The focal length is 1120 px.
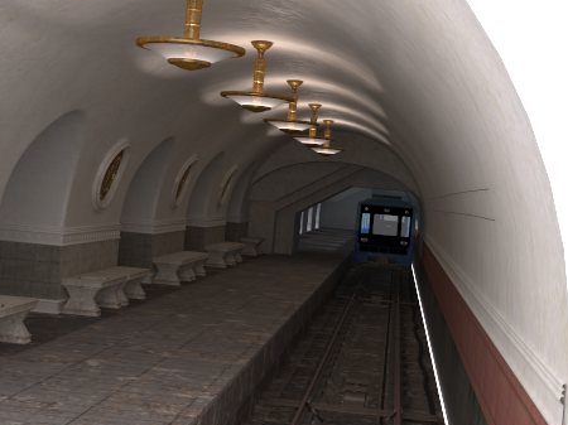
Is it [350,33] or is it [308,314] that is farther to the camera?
[308,314]

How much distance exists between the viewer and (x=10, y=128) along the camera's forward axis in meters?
12.7

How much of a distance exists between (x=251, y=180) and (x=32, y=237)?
18505mm

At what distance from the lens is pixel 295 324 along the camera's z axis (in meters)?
19.6

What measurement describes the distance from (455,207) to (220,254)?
556 inches

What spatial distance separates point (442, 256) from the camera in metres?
19.1

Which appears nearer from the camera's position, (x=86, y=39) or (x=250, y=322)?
(x=86, y=39)

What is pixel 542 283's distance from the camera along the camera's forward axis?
611 centimetres

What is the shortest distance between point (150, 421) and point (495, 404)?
287 centimetres

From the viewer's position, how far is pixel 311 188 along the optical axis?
35.9 meters

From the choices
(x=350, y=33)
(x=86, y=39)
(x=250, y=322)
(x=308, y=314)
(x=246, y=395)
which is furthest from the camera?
(x=308, y=314)

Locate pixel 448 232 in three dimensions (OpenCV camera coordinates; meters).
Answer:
(2.57, 0.31, 17.43)

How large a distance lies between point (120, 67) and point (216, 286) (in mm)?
8989

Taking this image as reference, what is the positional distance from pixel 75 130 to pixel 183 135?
232 inches

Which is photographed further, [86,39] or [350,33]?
[86,39]

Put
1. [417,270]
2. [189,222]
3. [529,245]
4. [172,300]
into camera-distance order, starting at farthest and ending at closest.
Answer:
[417,270] > [189,222] > [172,300] > [529,245]

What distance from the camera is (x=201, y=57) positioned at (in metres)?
10.0

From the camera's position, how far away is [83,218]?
17011 mm

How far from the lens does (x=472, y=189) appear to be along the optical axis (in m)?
10.4

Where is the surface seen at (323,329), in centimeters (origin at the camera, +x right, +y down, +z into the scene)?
(90, 267, 2547)

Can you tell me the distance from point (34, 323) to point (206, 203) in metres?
13.3

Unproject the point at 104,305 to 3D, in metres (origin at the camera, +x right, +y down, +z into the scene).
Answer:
(-2.78, 1.44, 17.33)

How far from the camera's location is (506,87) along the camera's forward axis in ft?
17.9
